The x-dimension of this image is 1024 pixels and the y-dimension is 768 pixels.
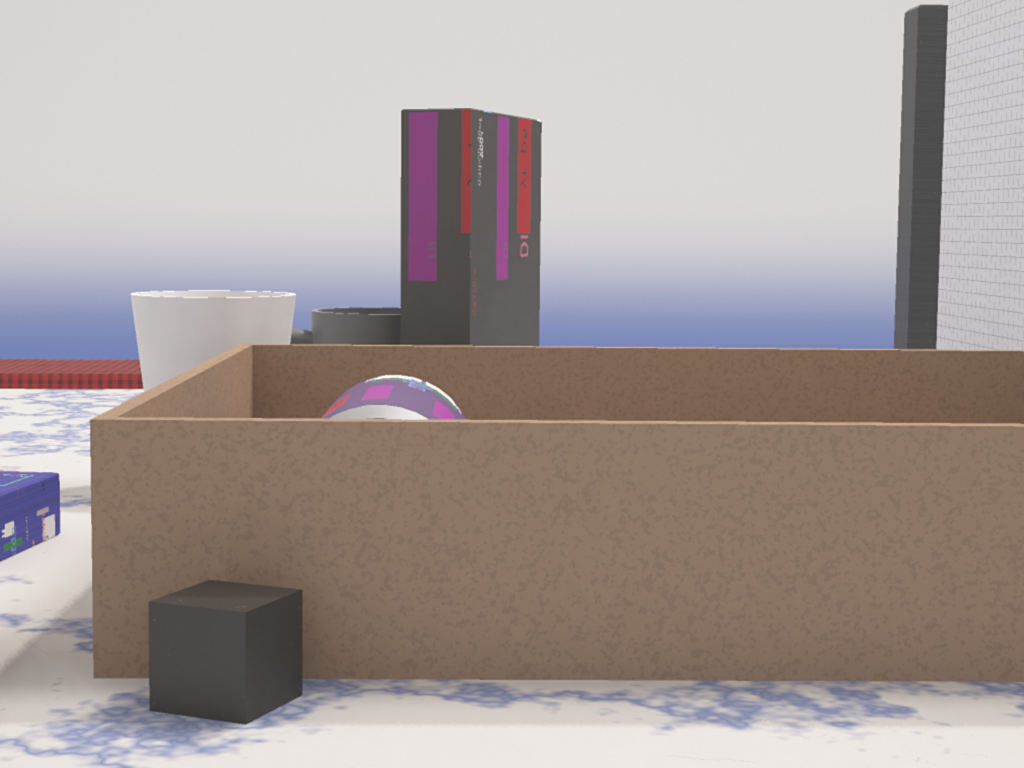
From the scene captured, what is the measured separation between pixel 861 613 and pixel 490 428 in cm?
12.0

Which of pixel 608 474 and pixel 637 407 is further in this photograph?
pixel 637 407

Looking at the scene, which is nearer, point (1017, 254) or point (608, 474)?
point (608, 474)

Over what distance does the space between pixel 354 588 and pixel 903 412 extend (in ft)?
1.233

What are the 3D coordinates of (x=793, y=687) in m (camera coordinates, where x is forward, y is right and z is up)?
(0.474, 0.081, -0.087)

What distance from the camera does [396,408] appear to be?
569mm

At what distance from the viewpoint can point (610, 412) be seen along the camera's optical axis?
768 millimetres

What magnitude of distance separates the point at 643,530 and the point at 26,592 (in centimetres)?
23.9

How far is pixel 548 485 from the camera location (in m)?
0.473

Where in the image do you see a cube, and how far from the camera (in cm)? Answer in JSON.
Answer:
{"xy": [225, 650], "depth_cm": 43.4}

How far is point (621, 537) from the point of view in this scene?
475mm

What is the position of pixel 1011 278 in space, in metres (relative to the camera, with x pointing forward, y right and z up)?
(1.186, 0.358, 0.076)

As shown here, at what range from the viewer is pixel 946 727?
437mm

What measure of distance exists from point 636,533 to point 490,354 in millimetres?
298

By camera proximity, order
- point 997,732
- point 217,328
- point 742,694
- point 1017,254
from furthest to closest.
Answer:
point 1017,254, point 217,328, point 742,694, point 997,732

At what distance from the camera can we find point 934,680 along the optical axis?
48.1 cm

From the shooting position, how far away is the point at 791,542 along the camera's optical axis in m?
0.477

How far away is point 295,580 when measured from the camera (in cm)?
47.5
